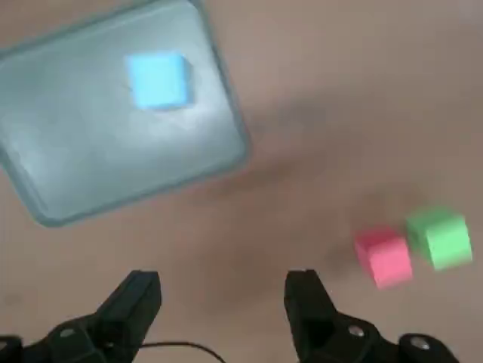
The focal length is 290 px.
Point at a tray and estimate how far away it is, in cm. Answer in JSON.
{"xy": [90, 151], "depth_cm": 43.1}
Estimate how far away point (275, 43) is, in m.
0.403
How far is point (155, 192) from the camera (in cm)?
45.2
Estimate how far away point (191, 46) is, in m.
0.399
